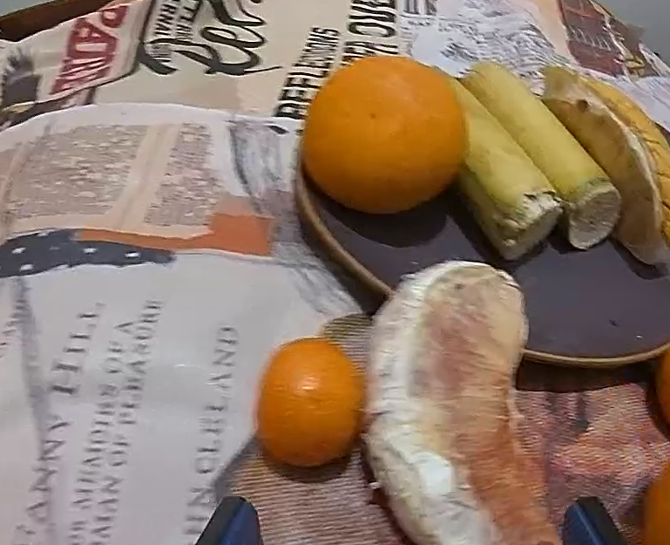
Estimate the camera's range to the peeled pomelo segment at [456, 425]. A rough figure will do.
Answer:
Its depth is about 0.13 m.
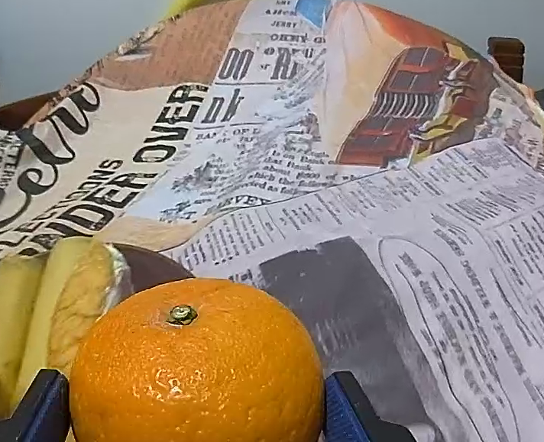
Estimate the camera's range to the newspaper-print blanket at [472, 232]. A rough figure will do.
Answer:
Its depth is about 0.25 m.
